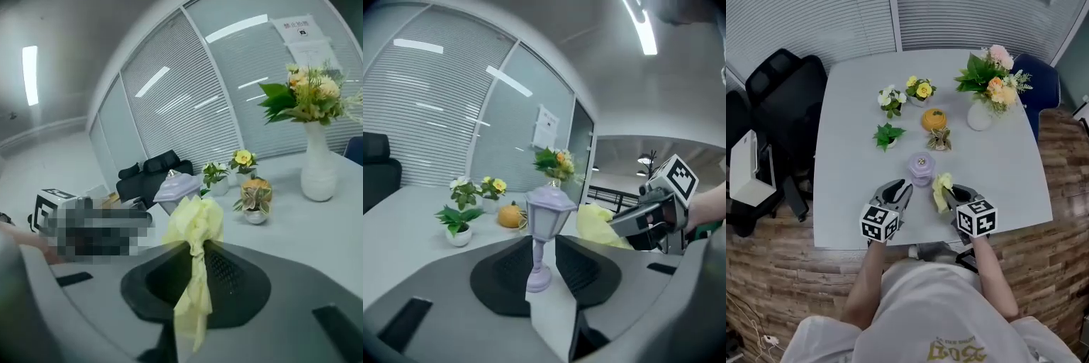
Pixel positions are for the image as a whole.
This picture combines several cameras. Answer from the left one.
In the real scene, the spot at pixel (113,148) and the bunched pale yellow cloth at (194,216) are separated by 237.5 cm, point to point.
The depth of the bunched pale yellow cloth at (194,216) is 10.7 cm.
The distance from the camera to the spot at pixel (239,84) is 62.0 cm.
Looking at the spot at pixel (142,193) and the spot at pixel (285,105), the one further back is the spot at pixel (142,193).
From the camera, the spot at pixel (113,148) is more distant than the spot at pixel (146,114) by 78.8 cm.
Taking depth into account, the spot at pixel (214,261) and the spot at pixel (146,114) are 147.3 cm apart.
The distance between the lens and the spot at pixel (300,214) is 19.2 cm.
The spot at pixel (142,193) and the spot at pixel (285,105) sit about 120.3 cm from each other.
